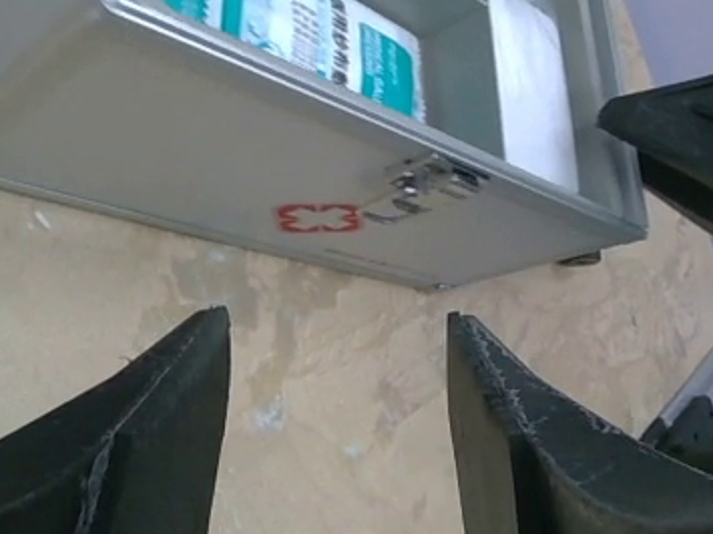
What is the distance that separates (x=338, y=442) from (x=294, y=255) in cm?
8.2

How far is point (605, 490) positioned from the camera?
0.235ft

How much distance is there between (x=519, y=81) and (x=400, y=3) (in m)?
0.059

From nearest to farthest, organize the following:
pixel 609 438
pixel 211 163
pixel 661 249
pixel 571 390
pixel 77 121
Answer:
pixel 609 438 < pixel 77 121 < pixel 211 163 < pixel 571 390 < pixel 661 249

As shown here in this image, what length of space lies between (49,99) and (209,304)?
12.1cm

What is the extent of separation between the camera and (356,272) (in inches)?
14.37

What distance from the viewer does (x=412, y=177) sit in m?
0.259

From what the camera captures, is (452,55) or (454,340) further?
(452,55)

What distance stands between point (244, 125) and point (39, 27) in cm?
5.9

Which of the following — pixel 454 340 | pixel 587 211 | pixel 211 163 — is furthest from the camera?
pixel 587 211

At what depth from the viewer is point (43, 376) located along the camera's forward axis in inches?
10.16

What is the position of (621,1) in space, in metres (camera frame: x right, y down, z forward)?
(0.252, -0.253, 0.718)

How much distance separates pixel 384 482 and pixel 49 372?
0.160 metres

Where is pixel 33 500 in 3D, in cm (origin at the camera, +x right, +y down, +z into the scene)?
(-2.7, 2.0, 6.8)

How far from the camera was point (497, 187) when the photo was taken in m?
0.271

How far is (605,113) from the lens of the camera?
0.309 meters

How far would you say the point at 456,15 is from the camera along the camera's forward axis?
12.13 inches

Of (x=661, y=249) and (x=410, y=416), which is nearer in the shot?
(x=410, y=416)

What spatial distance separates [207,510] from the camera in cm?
13.3

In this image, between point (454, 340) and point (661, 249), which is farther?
point (661, 249)

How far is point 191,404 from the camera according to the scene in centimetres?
11.8

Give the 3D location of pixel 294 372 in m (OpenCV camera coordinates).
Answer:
(-0.026, 0.043, 0.333)

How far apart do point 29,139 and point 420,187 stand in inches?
4.88
